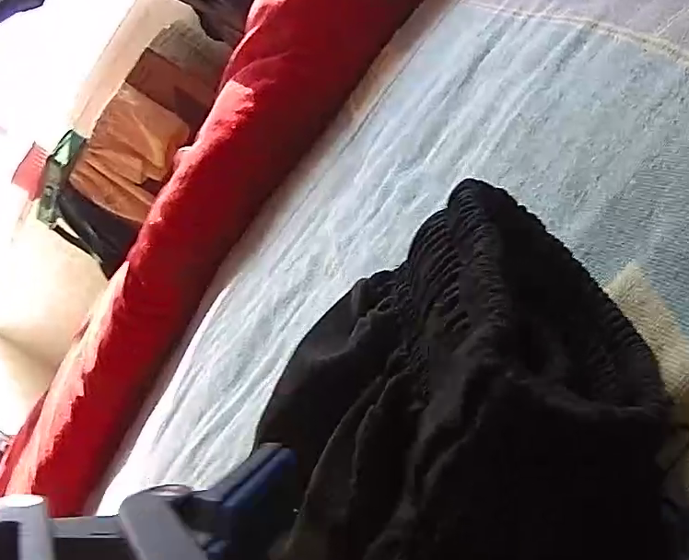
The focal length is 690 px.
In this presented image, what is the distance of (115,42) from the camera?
2285 millimetres

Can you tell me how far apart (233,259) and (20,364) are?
96.35 inches

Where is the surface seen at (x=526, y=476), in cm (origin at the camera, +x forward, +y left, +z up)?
(10.2, -2.8, -3.1)

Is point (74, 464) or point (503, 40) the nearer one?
point (503, 40)

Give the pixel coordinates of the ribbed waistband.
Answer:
[511,296]

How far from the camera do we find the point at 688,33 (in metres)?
0.219

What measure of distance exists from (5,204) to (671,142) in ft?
9.218

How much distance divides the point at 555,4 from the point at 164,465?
0.437 m

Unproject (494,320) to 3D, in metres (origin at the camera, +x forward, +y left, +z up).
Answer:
(0.123, -0.027, -0.007)

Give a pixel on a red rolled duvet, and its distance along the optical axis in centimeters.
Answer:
(309,56), 71.0 centimeters

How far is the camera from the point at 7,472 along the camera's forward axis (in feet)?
4.140

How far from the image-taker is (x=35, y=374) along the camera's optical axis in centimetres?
276.9

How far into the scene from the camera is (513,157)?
11.24 inches

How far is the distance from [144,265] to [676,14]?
0.665m

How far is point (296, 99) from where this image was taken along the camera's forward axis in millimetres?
720

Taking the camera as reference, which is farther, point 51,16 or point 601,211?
point 51,16

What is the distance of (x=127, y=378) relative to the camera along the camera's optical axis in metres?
0.830

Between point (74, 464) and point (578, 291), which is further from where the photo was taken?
point (74, 464)

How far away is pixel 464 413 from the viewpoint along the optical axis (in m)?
0.110
